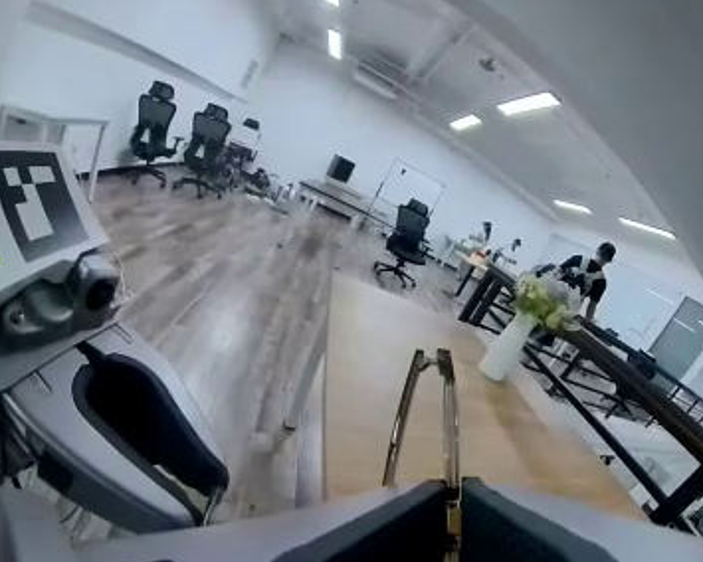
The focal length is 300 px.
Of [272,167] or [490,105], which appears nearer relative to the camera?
[490,105]

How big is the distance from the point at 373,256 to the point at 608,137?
152.95 inches

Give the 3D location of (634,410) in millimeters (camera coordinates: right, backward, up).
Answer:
(3950, -2704, -1798)

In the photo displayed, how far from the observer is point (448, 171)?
5.830m

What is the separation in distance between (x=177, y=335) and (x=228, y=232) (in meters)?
1.952

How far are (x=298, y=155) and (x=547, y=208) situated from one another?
5098 mm

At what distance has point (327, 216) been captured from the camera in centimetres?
649.6

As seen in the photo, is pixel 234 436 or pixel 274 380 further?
pixel 274 380

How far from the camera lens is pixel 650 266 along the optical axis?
3.591 m

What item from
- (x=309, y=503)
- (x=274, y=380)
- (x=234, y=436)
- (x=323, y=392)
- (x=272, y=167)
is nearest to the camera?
(x=323, y=392)

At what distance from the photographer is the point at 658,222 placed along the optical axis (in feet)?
11.075

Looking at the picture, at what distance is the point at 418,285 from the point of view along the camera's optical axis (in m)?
4.509

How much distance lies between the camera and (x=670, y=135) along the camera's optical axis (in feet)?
4.121

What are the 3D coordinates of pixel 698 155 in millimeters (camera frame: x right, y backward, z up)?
(2436, -1227, 1142)

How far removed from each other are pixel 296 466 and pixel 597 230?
6365 mm

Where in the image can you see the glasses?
(452, 432)

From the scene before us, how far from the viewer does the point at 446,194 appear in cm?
586.2

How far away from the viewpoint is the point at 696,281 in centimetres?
276.9
